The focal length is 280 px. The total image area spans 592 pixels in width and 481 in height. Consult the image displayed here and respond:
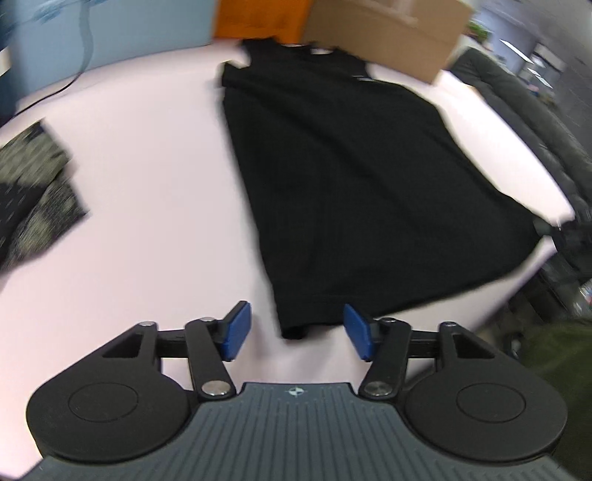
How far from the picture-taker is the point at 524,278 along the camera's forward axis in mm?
296

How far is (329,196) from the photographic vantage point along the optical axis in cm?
25.2

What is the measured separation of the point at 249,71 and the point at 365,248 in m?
0.32

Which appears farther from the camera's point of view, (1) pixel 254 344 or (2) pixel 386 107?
(2) pixel 386 107

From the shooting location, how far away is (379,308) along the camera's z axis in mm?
203

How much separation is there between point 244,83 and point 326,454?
38.7cm

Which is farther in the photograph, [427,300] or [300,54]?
[300,54]

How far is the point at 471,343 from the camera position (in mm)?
81

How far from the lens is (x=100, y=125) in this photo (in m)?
0.24

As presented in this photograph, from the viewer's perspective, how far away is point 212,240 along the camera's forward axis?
206 millimetres

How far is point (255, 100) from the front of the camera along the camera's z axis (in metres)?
0.31

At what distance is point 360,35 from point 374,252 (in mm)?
621

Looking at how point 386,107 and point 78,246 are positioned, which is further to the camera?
point 386,107

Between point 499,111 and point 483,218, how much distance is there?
1644 millimetres

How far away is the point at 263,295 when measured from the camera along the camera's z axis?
192 mm

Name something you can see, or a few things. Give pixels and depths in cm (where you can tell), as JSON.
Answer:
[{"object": "dark chair", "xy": [518, 103]}, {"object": "brown cardboard box", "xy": [389, 33], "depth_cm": 52.1}, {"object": "black sleeveless garment", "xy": [333, 177], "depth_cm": 26.8}, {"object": "orange box", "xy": [258, 18], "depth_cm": 44.6}, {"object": "pale pink table", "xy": [147, 184], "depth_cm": 21.7}, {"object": "light blue box", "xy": [110, 33]}]

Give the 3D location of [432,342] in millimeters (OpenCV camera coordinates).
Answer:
(50, 36, 90)

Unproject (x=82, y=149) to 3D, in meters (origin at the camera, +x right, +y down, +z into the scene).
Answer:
(-0.234, -0.105, 0.218)
